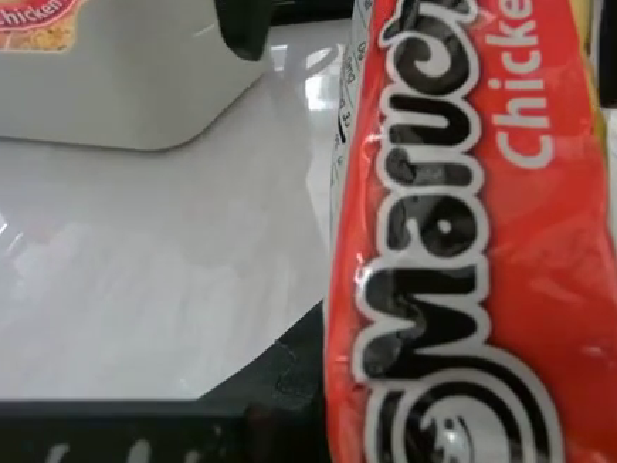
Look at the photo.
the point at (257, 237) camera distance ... 0.199 meters
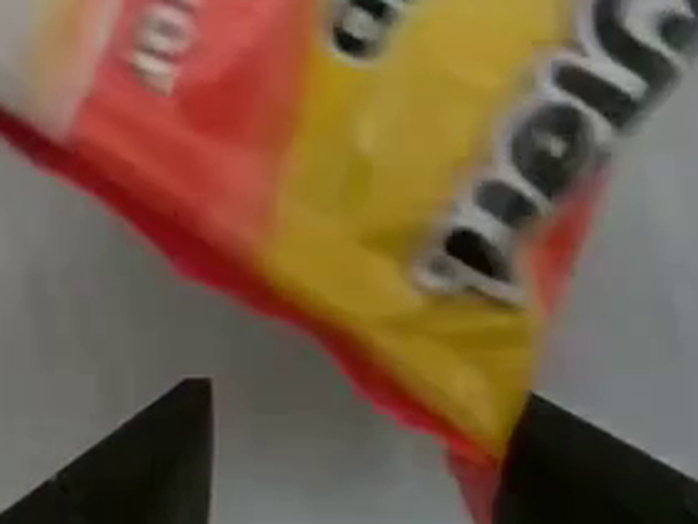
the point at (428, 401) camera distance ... 0.086 meters
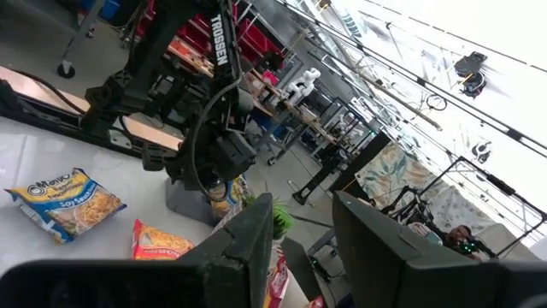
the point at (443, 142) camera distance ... 4.518 meters
